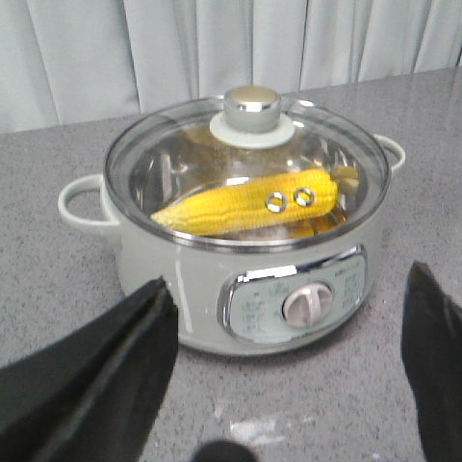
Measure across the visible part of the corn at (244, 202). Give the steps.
Physical size ~ 4.3 cm
Edge pixels: (241, 183), (250, 229)
Size in the image = sqrt((250 - 241)**2 + (229 - 183)**2) = 47 px
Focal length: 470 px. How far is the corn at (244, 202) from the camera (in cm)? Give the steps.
Depth = focal length * physical size / size in the image = 470 * 4.3 / 47 = 43.0 cm
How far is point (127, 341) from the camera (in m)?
0.087
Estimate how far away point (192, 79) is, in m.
0.755
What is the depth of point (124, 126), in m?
0.705
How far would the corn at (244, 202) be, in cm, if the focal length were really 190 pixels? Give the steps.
Depth = focal length * physical size / size in the image = 190 * 4.3 / 47 = 17.4 cm
